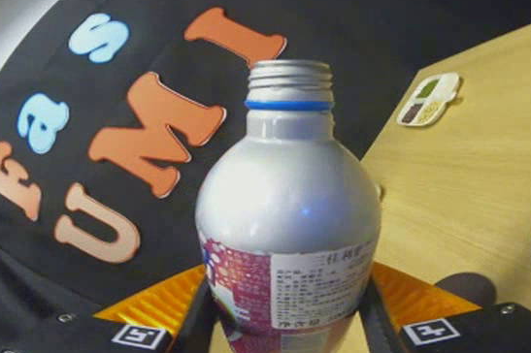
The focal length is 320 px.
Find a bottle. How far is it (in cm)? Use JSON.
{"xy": [289, 211], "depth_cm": 8.5}
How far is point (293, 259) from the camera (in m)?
0.085
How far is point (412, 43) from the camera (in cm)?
76.4
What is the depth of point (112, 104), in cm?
77.3
